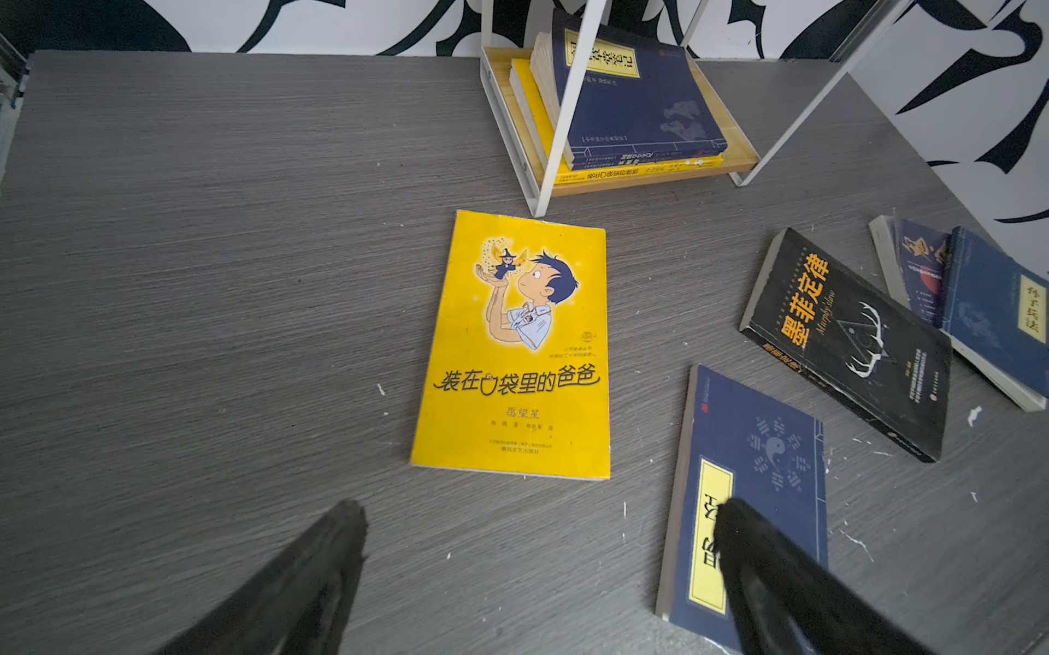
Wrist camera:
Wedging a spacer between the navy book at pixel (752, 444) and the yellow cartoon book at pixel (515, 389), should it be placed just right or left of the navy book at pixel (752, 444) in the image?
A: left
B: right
A: left
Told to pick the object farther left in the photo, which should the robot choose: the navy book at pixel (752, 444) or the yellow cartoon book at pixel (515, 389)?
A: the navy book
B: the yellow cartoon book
B: the yellow cartoon book
